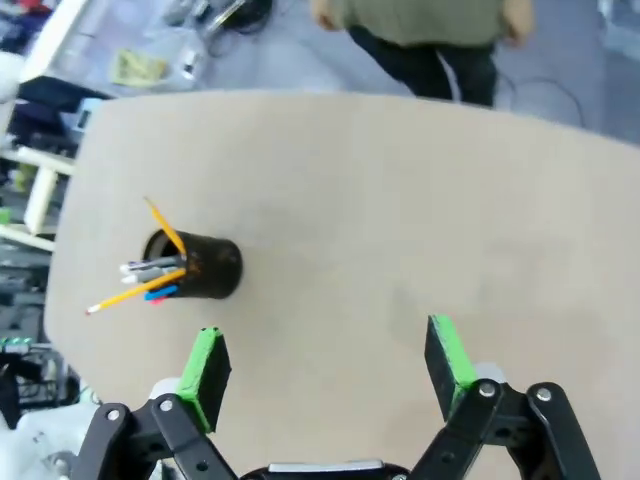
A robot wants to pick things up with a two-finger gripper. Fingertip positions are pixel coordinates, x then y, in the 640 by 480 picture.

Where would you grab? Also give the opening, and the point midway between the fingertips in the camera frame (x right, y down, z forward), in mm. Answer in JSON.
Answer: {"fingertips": [[154, 270], [180, 312]], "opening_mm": 66, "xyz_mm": [-168, 46, 371]}

